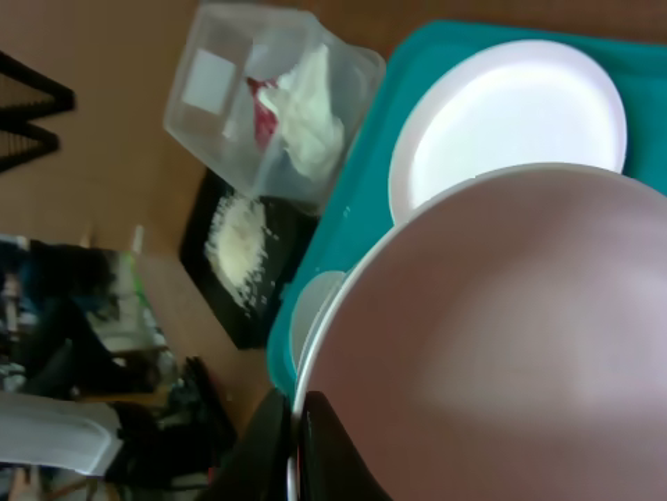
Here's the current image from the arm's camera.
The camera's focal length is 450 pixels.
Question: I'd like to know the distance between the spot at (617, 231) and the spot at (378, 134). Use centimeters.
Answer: Around 35.4 cm.

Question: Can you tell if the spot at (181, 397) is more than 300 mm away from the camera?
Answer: Yep.

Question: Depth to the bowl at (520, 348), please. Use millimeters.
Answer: Around 150 mm.

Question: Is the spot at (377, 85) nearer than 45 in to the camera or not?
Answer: Yep.

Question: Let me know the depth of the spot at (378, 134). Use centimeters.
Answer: Around 46.9 cm.

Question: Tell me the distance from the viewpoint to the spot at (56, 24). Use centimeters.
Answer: Around 73.6 cm.

